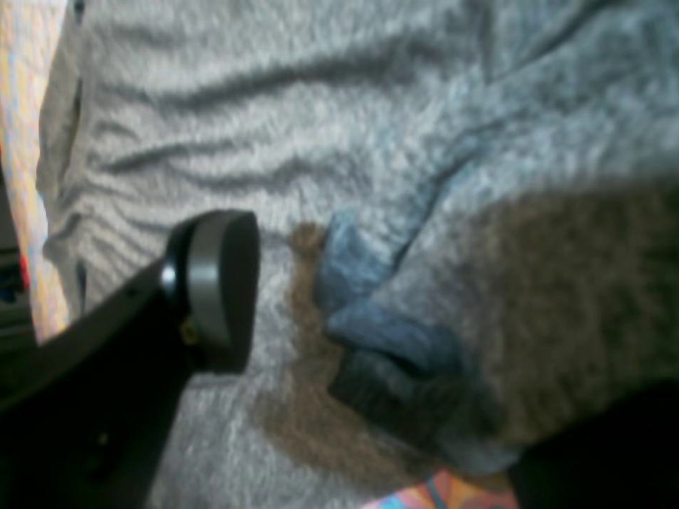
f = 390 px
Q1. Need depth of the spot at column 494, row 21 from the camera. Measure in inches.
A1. 3.4

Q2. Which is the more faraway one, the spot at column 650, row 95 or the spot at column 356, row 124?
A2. spot at column 356, row 124

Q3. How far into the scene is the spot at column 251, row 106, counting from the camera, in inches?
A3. 6.4

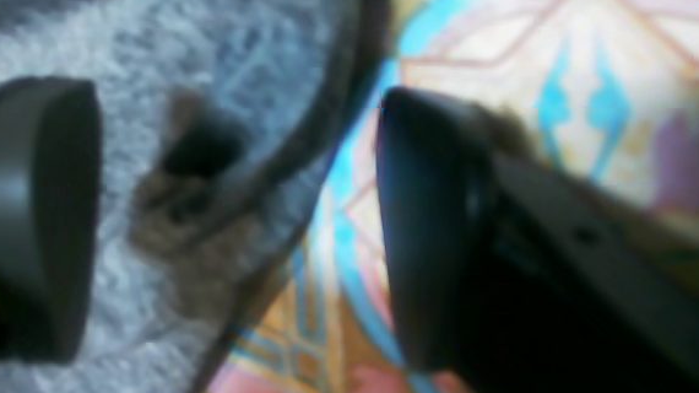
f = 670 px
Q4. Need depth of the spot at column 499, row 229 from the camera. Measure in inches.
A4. 3.4

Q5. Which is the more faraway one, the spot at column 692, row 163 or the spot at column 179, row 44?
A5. spot at column 179, row 44

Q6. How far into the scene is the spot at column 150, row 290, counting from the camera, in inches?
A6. 5.8

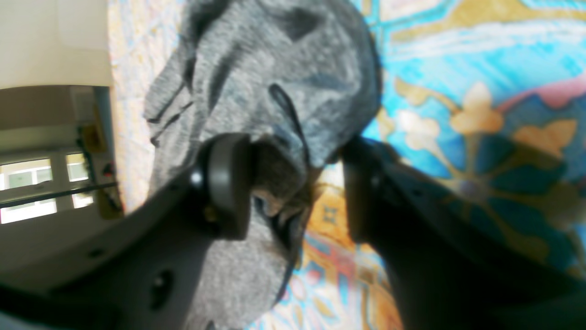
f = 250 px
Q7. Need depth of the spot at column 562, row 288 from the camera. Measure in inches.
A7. 1.8

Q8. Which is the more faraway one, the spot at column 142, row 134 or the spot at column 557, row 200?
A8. spot at column 142, row 134

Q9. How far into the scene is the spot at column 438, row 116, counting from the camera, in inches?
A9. 3.5

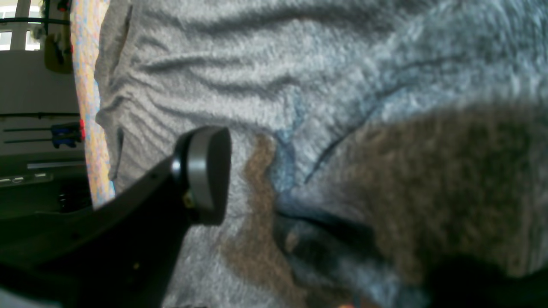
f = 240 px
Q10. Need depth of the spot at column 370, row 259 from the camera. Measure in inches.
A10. 3.3

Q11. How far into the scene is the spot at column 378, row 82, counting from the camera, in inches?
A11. 3.1

